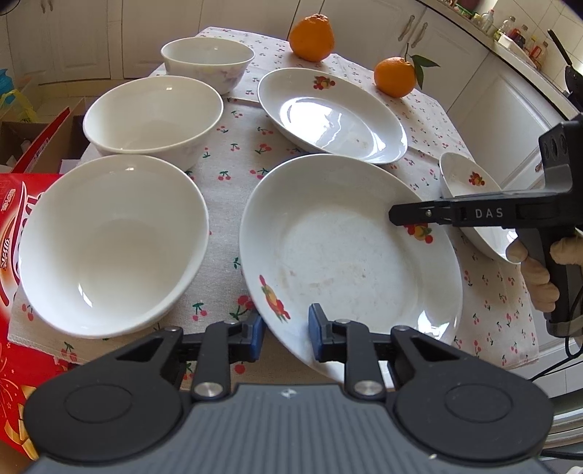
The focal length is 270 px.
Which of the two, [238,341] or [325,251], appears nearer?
[238,341]

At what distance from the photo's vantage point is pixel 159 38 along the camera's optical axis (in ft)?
2.688

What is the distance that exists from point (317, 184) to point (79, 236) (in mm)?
175

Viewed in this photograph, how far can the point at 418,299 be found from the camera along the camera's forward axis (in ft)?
0.628

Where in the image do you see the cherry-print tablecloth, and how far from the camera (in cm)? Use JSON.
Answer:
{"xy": [237, 153], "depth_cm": 24.1}

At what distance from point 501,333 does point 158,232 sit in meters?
0.351

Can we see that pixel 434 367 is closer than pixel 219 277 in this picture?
Yes

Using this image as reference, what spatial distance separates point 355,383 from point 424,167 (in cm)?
34.8

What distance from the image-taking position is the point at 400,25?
75.8 cm

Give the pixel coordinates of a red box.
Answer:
(22, 218)

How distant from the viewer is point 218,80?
241 millimetres

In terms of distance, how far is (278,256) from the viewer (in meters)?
0.178

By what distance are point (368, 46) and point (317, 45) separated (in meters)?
0.752

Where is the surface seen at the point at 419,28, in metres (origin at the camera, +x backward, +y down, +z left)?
(-0.749, -0.890, -0.539)

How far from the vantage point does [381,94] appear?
1.390ft

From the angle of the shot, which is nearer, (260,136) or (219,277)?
(219,277)

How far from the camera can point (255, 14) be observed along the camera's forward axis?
774mm

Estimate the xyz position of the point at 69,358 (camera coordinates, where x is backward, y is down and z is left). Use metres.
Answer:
(-0.122, 0.074, 0.143)

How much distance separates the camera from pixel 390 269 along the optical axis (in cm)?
20.1
